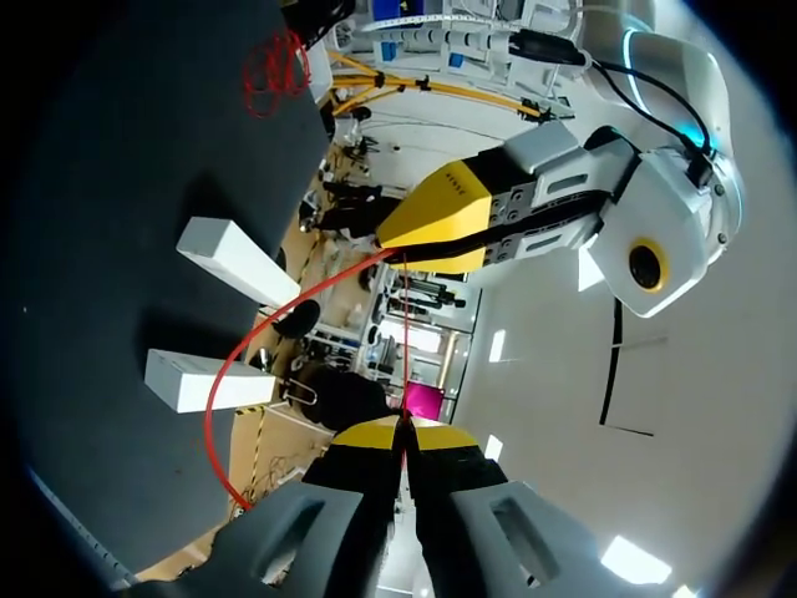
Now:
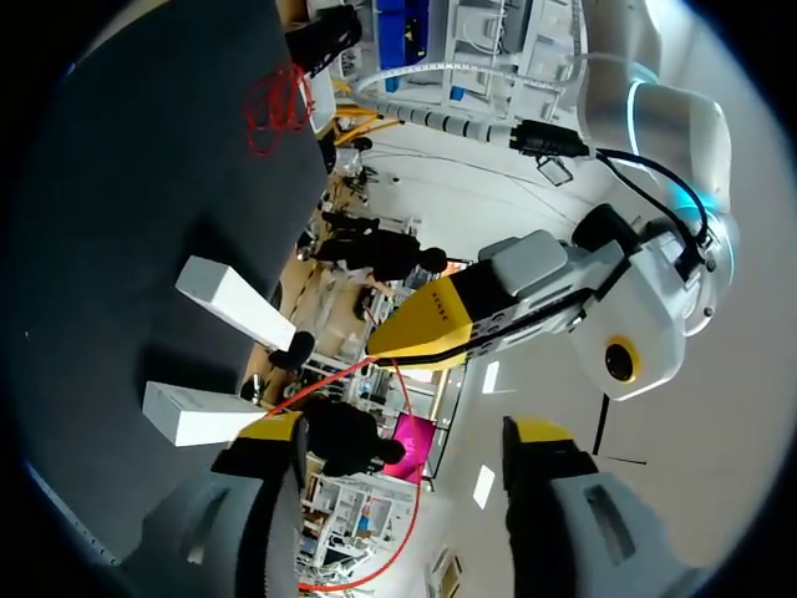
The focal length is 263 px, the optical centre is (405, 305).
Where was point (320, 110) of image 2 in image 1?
[317, 82]
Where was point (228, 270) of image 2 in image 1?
[230, 225]
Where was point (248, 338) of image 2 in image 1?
[253, 302]
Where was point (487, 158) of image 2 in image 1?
[488, 124]
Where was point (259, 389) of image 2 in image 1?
[267, 362]
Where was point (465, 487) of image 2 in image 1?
hidden
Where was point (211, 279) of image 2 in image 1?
[212, 235]
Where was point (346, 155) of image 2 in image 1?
[345, 124]
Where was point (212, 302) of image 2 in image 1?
[214, 257]
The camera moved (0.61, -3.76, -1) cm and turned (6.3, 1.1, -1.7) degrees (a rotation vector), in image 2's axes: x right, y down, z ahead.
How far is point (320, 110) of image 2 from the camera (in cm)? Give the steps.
In image 1: (317, 82)
Lens distortion: too large to triangulate
Estimated depth ≈ 138.0 cm
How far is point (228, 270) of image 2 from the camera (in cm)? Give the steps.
In image 1: (230, 225)
Lens distortion: too large to triangulate
Estimated depth ≈ 31.2 cm
